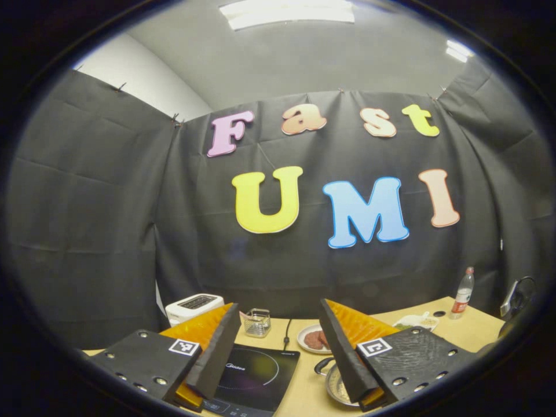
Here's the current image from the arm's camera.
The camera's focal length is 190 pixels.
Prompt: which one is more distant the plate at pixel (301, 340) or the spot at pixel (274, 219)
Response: spot at pixel (274, 219)

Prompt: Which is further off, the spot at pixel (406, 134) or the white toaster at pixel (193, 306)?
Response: spot at pixel (406, 134)

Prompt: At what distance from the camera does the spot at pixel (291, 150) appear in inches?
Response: 35

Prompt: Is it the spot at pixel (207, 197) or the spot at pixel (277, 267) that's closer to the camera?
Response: spot at pixel (277, 267)

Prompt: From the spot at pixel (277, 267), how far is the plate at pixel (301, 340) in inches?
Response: 15

